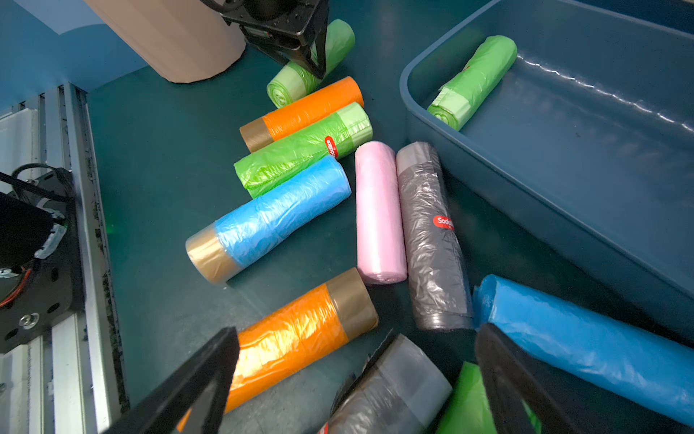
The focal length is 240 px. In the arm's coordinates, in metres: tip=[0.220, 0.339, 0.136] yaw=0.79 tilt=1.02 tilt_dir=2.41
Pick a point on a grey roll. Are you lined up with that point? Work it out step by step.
Grey roll: pixel (439, 286)
Where the gripper would land if lowered vertically: (363, 360)
Offset right in the picture ≈ 0.057 m
Offset up in the picture ≈ 0.042 m
Picture right, in the arm's axes = (cos(yaw), sin(yaw)) = (cos(0.79), sin(0.79)) = (0.704, 0.710)
Picture up, in the arm's axes = (-sin(yaw), cos(yaw)) = (-0.710, 0.704)
Move = offset right × picture right + offset up × picture up = 0.057 × (0.704, 0.710) + 0.042 × (-0.710, 0.704) = (0.010, 0.070) m
Goal = tip + move = (0.220, 0.339) + (0.010, 0.070) = (0.230, 0.409) m
Distance to move = √(0.010² + 0.070²) = 0.071 m
Lined up (within 0.02 m)? 0.071 ≥ 0.02, so no
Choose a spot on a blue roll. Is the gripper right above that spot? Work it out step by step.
Blue roll: pixel (611, 353)
Where the gripper would land if lowered vertically: (363, 360)
Offset right in the picture ≈ 0.156 m
Offset up in the picture ≈ 0.003 m
Picture right, in the arm's axes = (cos(yaw), sin(yaw)) = (cos(0.79), sin(0.79)) = (0.704, 0.710)
Picture up, in the arm's axes = (-sin(yaw), cos(yaw)) = (-0.710, 0.704)
Move = offset right × picture right + offset up × picture up = 0.156 × (0.704, 0.710) + 0.003 × (-0.710, 0.704) = (0.108, 0.113) m
Goal = tip + move = (0.220, 0.339) + (0.108, 0.113) = (0.328, 0.452) m
Distance to move = √(0.108² + 0.113²) = 0.156 m
Lined up (within 0.02 m)? 0.156 ≥ 0.02, so no
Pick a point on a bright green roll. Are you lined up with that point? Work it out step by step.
Bright green roll: pixel (461, 97)
Where the gripper would land if lowered vertically: (363, 360)
Offset right in the picture ≈ 0.114 m
Offset up in the picture ≈ 0.231 m
Picture right, in the arm's axes = (cos(yaw), sin(yaw)) = (cos(0.79), sin(0.79)) = (0.704, 0.710)
Picture up, in the arm's axes = (-sin(yaw), cos(yaw)) = (-0.710, 0.704)
Move = offset right × picture right + offset up × picture up = 0.114 × (0.704, 0.710) + 0.231 × (-0.710, 0.704) = (-0.084, 0.244) m
Goal = tip + move = (0.220, 0.339) + (-0.084, 0.244) = (0.136, 0.583) m
Distance to move = √((-0.084)² + 0.244²) = 0.258 m
Lined up (within 0.02 m)? 0.258 ≥ 0.02, so no
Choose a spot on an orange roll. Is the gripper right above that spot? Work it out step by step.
Orange roll: pixel (304, 112)
Where the gripper would land if lowered vertically: (363, 360)
Offset right in the picture ≈ -0.061 m
Offset up in the picture ≈ 0.234 m
Picture right, in the arm's axes = (cos(yaw), sin(yaw)) = (cos(0.79), sin(0.79)) = (0.704, 0.710)
Picture up, in the arm's axes = (-sin(yaw), cos(yaw)) = (-0.710, 0.704)
Move = offset right × picture right + offset up × picture up = -0.061 × (0.704, 0.710) + 0.234 × (-0.710, 0.704) = (-0.209, 0.121) m
Goal = tip + move = (0.220, 0.339) + (-0.209, 0.121) = (0.011, 0.460) m
Distance to move = √((-0.209)² + 0.121²) = 0.241 m
Lined up (within 0.02 m)? 0.241 ≥ 0.02, so no
